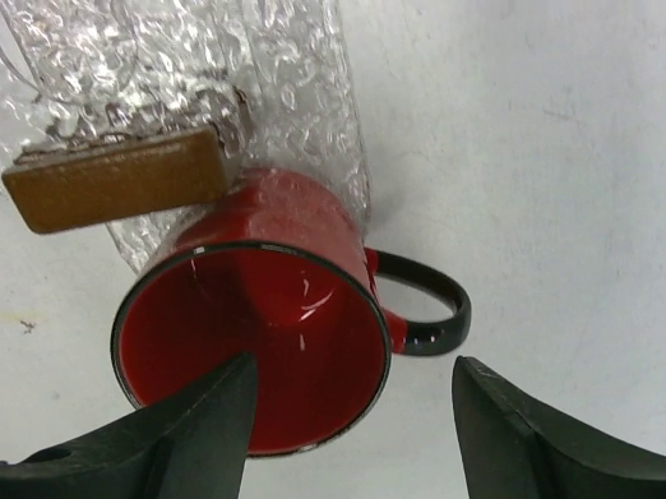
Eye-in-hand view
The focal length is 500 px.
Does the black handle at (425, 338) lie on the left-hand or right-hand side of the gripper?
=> Going by the photo, right.
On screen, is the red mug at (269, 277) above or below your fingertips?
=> The red mug at (269, 277) appears above the fingertips in the picture.
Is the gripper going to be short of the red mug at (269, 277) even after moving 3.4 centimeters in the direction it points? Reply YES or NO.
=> YES
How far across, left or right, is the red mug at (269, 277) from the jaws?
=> From here, 4.0 centimeters left.
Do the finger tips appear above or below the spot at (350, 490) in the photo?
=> The finger tips appear above the spot at (350, 490) in the photo.
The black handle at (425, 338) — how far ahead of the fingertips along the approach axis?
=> 2.1 centimeters or so.
